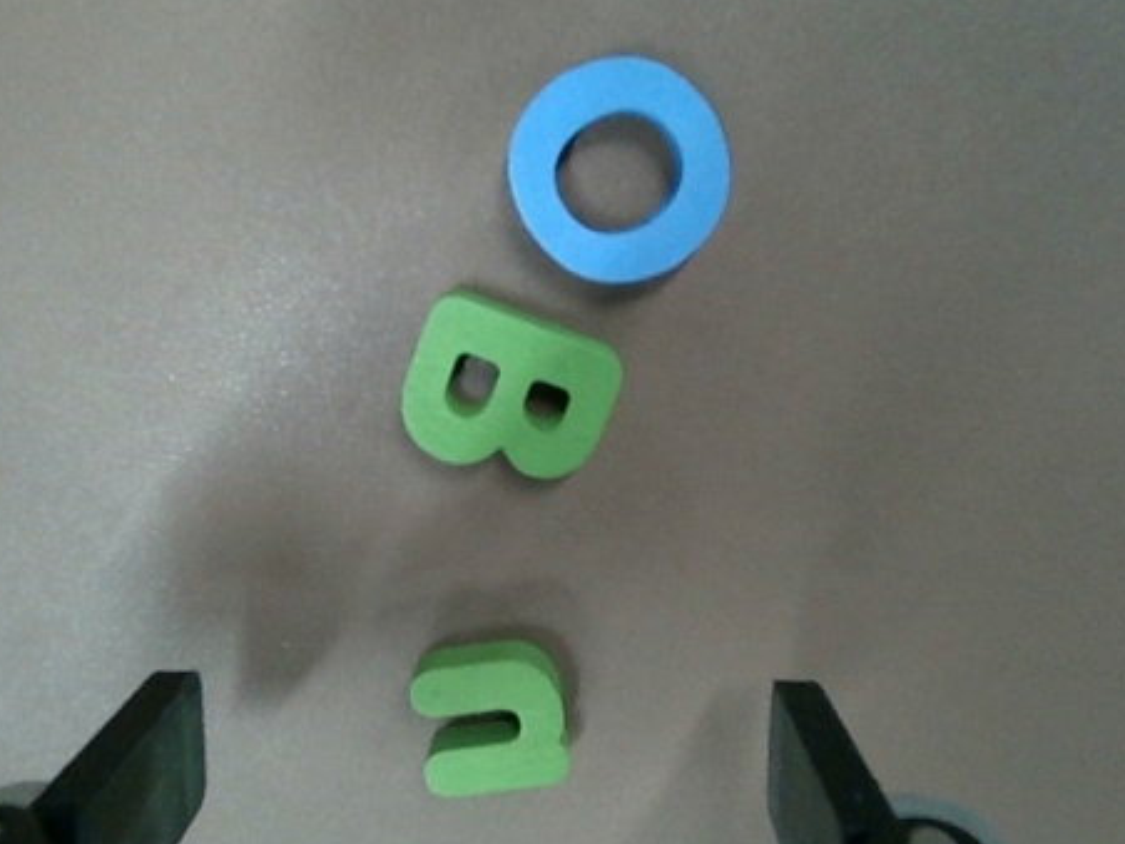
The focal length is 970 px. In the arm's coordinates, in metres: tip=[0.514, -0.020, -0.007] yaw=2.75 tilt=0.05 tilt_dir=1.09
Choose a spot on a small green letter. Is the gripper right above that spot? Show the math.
Small green letter: at (491, 715)
Spot straight below the gripper: (487, 726)
Offset right in the picture ≈ 0.001 m
Offset up in the picture ≈ 0.001 m
Picture right, in the arm's axes = (cos(yaw), sin(yaw)) = (cos(2.75), sin(2.75)) = (-0.924, 0.382)
Picture up, in the arm's axes = (-sin(yaw), cos(yaw)) = (-0.382, -0.924)
Move = offset right × picture right + offset up × picture up = 0.001 × (-0.924, 0.382) + 0.001 × (-0.382, -0.924) = (-0.001, -0.001) m
Goal = tip + move = (0.514, -0.020) + (-0.001, -0.001) = (0.513, -0.021) m
Length of the move = √((-0.001)² + (-0.001)²) = 0.001 m
Lined up (within 0.02 m)? 0.001 < 0.02, so yes
